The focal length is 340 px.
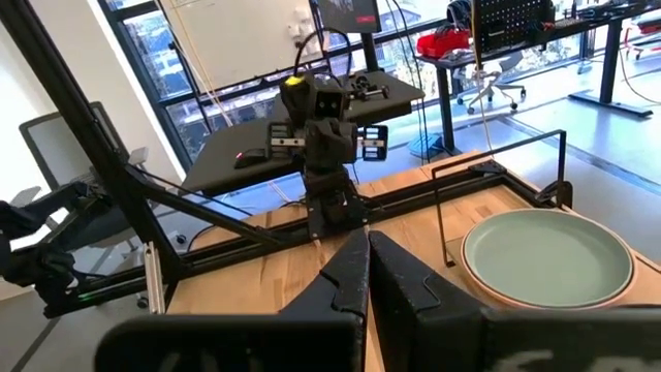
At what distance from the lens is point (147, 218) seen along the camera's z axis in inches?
24.76

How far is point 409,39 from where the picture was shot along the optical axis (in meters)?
3.105

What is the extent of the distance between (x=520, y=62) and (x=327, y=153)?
3478 mm

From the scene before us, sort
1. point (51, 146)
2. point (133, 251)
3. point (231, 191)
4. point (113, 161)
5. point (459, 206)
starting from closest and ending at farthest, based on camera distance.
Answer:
point (113, 161), point (459, 206), point (231, 191), point (51, 146), point (133, 251)

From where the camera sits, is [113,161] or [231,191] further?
[231,191]

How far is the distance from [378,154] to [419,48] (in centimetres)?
234.7

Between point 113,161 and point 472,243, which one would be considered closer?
point 472,243

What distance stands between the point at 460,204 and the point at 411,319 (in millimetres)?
665

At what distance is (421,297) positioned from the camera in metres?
0.064

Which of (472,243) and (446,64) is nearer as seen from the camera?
(472,243)

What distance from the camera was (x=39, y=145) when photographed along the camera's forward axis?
1876 millimetres

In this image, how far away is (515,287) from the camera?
42.1 cm

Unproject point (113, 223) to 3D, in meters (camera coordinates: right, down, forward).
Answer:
(-1.243, 0.208, 1.847)

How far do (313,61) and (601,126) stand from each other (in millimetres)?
2335

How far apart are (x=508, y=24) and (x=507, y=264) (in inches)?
77.88

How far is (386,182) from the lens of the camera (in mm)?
828

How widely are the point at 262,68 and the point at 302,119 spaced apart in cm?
259.0

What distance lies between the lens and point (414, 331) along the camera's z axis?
0.061 m

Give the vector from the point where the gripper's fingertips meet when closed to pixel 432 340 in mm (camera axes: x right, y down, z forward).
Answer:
(4, 6, -56)

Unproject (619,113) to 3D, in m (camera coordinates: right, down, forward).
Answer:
(2.202, -0.570, 2.599)

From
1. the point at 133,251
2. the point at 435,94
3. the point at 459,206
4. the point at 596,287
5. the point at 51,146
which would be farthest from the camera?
the point at 435,94

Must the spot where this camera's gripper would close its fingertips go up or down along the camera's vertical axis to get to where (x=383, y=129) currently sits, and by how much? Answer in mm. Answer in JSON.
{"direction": "up", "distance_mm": 105}

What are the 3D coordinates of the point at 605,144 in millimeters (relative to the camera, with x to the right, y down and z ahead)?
(1846, -288, 2289)

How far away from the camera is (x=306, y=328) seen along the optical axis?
1.40 inches

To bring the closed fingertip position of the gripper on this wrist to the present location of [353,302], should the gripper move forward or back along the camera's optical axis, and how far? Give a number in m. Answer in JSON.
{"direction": "back", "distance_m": 0.047}

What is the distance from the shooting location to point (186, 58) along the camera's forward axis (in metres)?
2.760

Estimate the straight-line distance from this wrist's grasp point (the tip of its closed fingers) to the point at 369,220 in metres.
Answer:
0.599
